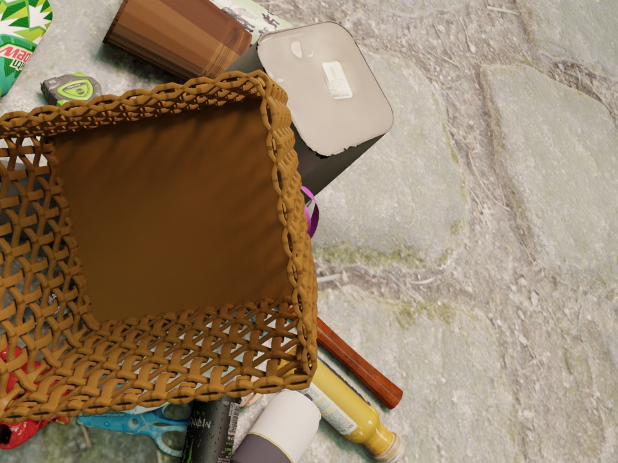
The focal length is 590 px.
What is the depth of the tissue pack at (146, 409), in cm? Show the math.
Endpoints: (124, 413), (268, 343)
Physical span ≈ 17.4 cm
Span in the image = √((268 − 124)² + (413 − 343)²) = 160 px
Depth = focal length × physical span ÷ span in the image = 590 × 17.4 ÷ 160 = 64.2 cm
